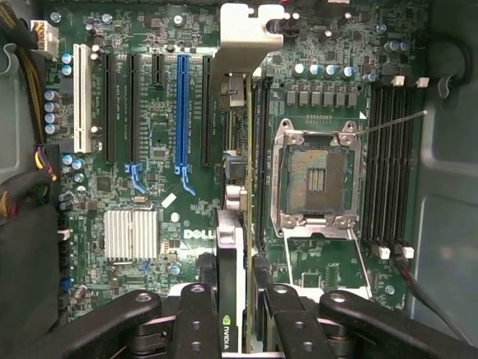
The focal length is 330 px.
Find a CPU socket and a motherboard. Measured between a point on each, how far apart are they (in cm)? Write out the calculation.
CPU socket: at (316, 165), depth ≈ 27.8 cm
Motherboard: at (154, 148), depth ≈ 27.5 cm
Gap in the image plane ≈ 13.9 cm
Depth gap = 27.8 − 27.5 = 0.3 cm
Straight-line distance = √(gap in the image plane² + depth gap²) = √(13.9² + 0.3²) = 13.9 cm
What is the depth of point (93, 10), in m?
0.26
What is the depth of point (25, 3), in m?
0.25
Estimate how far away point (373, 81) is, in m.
0.27
